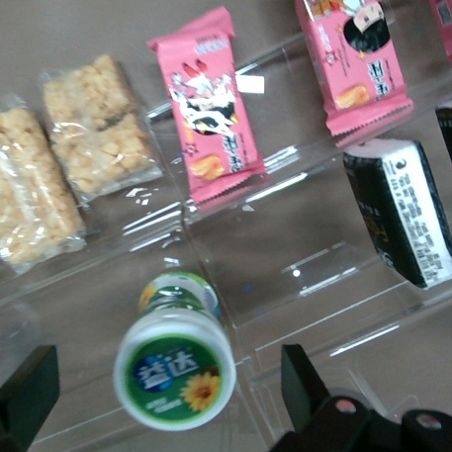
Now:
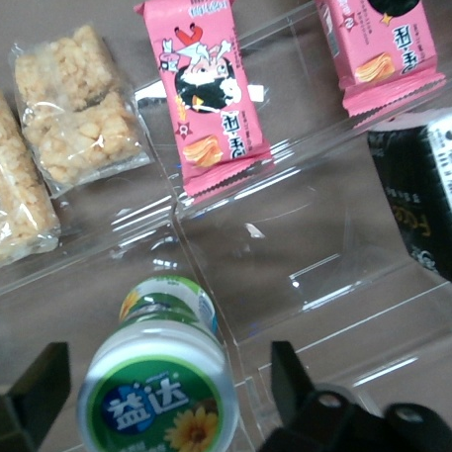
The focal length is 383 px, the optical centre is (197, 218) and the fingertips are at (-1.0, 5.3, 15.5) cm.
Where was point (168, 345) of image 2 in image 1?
[182, 327]
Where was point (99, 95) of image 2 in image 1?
[116, 115]
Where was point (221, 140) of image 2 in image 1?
[222, 158]
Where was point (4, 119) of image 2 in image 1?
[37, 137]
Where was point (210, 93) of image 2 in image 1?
[212, 118]
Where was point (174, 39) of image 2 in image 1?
[182, 72]
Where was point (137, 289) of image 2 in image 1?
[154, 283]
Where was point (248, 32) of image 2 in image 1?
[247, 59]
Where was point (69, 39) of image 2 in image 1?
[91, 66]
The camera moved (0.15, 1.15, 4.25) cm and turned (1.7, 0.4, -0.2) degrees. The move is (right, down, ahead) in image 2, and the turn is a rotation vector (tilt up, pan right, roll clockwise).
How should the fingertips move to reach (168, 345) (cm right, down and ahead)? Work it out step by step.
In image 1: (182, 327)
Lens distortion: small
With the camera's turn undone = (182, 327) rotated by (-1.7, -0.4, 0.2) degrees = (179, 339)
Shift in x = 179 - 168 = 11 px
Pixels from centre = 179 - 197 = -18 px
Depth = (focal length * move right - pixels from centre * move ahead) / shift = (383 * 0.15 - (-18) * 4.25) / 11 = (57.45 - (-76.5)) / 11 = 133.95 / 11 = 12.2 cm
Right of the camera = (x - centre x) * depth / focal length = (168 - 197) * 12.2 / 383 = -0.9 cm
Down from the camera = (y - centre y) * depth / focal length = (345 - 218) * 12.2 / 383 = 4.0 cm
Offset = (right, down, depth) - fingertips = (-0.9, 4.0, 12.2) - (-1.0, 5.3, 15.5) = (0.1, -1.3, -3.3) cm
If I closed now, would that point be between the fingertips? maybe
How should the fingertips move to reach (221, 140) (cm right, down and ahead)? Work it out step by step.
In image 1: (222, 158)
Lens distortion: small
With the camera's turn undone = (222, 158) rotated by (-1.7, -0.4, 0.2) degrees = (219, 170)
Shift in y = 170 - 140 = 30 px
Pixels from centre = 170 - 218 = -48 px
Depth = (focal length * move down - pixels from centre * move ahead) / shift = (383 * 1.15 - (-48) * 4.25) / 30 = (440.45 - (-204)) / 30 = 644.45 / 30 = 21.5 cm
Right of the camera = (x - centre x) * depth / focal length = (221 - 197) * 21.5 / 383 = 1.3 cm
Down from the camera = (y - centre y) * depth / focal length = (140 - 218) * 21.5 / 383 = -4.4 cm
Offset = (right, down, depth) - fingertips = (1.3, -4.4, 21.5) - (-1.0, 5.3, 15.5) = (2.3, -9.7, 6.0) cm
If I closed now, would that point be between the fingertips? no
